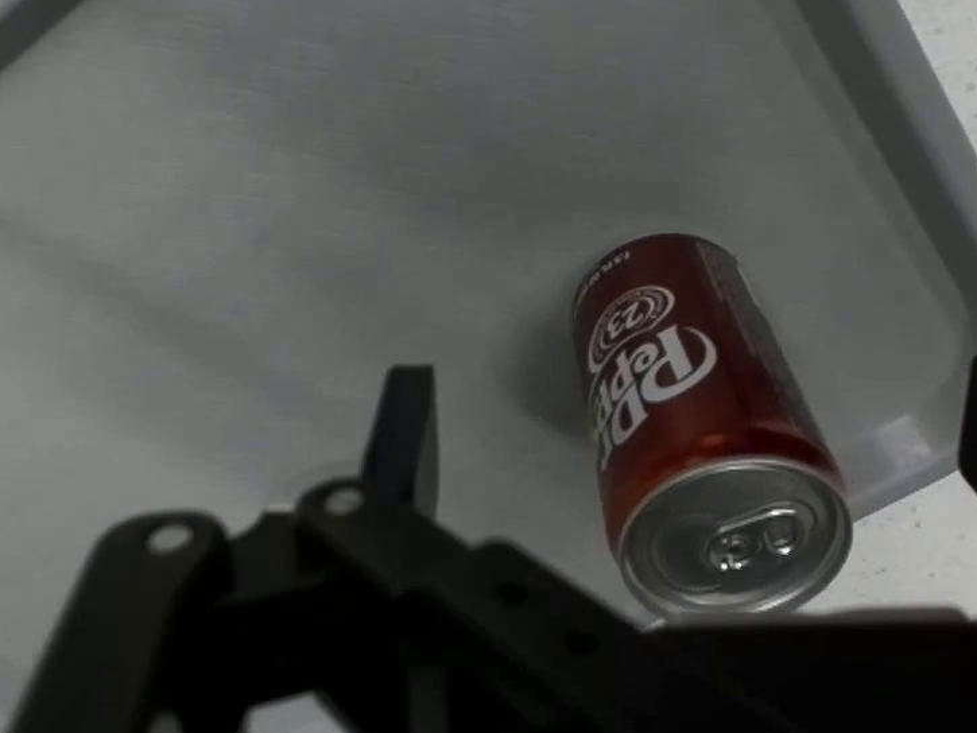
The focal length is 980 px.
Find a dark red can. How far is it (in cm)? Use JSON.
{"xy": [709, 396], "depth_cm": 23.4}
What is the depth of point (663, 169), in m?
0.291
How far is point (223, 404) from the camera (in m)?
0.330
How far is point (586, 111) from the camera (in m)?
0.280
